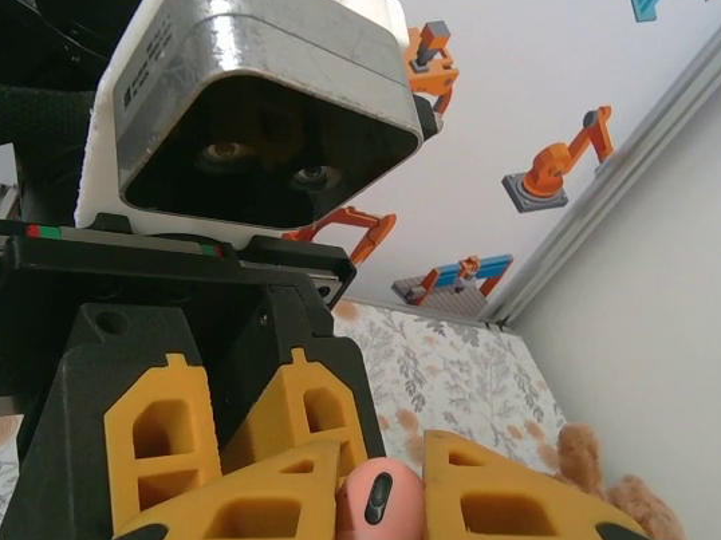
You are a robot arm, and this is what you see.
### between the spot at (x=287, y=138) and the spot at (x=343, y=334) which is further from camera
spot at (x=343, y=334)

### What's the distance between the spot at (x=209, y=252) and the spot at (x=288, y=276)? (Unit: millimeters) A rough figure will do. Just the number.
21

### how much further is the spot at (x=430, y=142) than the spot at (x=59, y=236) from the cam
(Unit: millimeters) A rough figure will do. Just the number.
580

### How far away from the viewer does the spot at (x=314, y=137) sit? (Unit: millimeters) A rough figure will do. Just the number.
86

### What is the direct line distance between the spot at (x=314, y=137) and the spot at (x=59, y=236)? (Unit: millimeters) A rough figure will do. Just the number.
59

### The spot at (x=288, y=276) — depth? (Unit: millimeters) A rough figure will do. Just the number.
139

